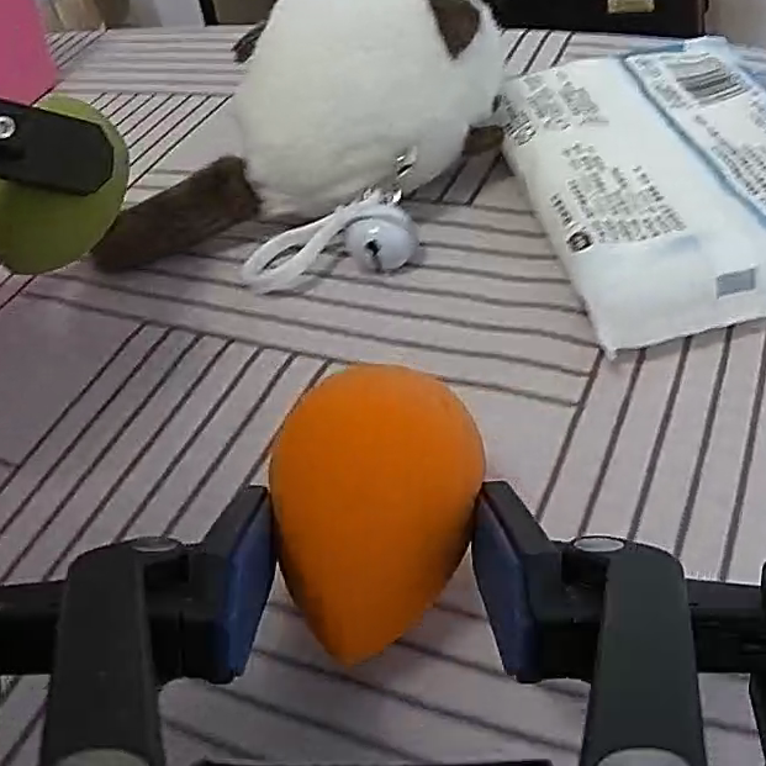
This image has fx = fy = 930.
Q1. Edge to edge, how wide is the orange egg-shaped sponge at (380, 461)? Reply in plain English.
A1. About 3.1cm.

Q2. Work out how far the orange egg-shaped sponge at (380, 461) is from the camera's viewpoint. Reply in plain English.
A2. About 13.6cm from the camera.

